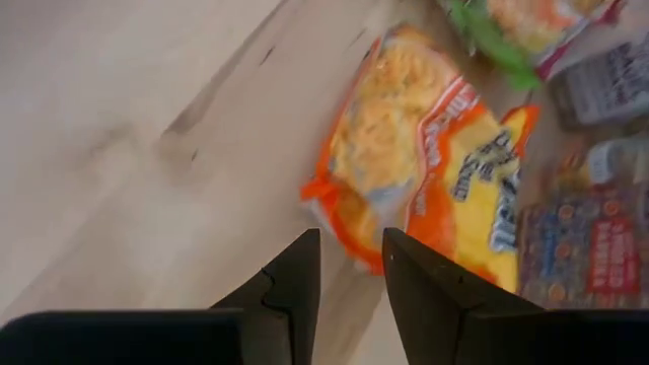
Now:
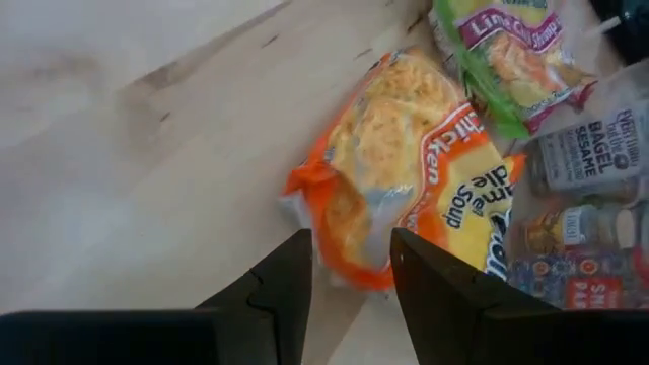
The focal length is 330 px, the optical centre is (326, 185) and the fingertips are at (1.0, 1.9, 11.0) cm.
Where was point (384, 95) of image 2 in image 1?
[373, 95]
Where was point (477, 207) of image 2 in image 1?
[485, 172]
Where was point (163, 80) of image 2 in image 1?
[186, 124]
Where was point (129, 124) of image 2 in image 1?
[169, 169]
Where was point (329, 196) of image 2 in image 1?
[337, 200]
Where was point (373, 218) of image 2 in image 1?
[378, 212]
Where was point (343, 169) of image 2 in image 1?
[344, 177]
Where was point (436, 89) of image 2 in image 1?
[425, 73]
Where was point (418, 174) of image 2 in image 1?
[417, 162]
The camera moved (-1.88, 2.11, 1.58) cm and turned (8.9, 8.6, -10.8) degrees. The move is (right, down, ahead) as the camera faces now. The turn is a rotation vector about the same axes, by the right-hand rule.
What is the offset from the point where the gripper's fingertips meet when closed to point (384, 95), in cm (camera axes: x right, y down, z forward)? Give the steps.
Match in image 1: (373, 95)
Lens distortion: small
Without the rotation = (373, 95) rotated by (-8.9, -8.6, 10.8) degrees = (333, 154)
Parallax in y = 154 - 95 = 59 px
Pixels from centre = 154 - 185 = -31 px
Depth = (focal length * move down - pixels from centre * move ahead) / parallax = (330 * 2.11 - (-31) * 1.58) / 59 = (696.3 - (-48.98)) / 59 = 745.28 / 59 = 12.6 cm
Right of the camera = (x - centre x) * depth / focal length = (384 - 326) * 12.6 / 330 = 2.2 cm
Down from the camera = (y - centre y) * depth / focal length = (95 - 185) * 12.6 / 330 = -3.4 cm
Offset = (right, down, depth) - fingertips = (2.2, -3.4, 12.6) - (1.0, 1.9, 11.0) = (1.2, -5.3, 1.6) cm
Between the fingers? no
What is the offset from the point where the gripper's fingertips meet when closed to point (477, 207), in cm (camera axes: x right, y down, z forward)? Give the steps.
Match in image 1: (485, 172)
Lens distortion: small
Without the rotation = (485, 172) rotated by (-8.9, -8.6, 10.8) degrees = (424, 247)
Parallax in x = 424 - 477 = -53 px
Pixels from centre = 424 - 326 = 98 px
Depth = (focal length * move right - pixels from centre * move ahead) / parallax = (330 * (-1.88) - 98 * 1.58) / (-53) = (-620.4 - 154.84) / (-53) = -775.24 / (-53) = 14.6 cm
Right of the camera = (x - centre x) * depth / focal length = (477 - 326) * 14.6 / 330 = 6.7 cm
Down from the camera = (y - centre y) * depth / focal length = (207 - 185) * 14.6 / 330 = 1.0 cm
Offset = (right, down, depth) - fingertips = (6.7, 1.0, 14.6) - (1.0, 1.9, 11.0) = (5.7, -0.9, 3.6) cm
Between the fingers? no
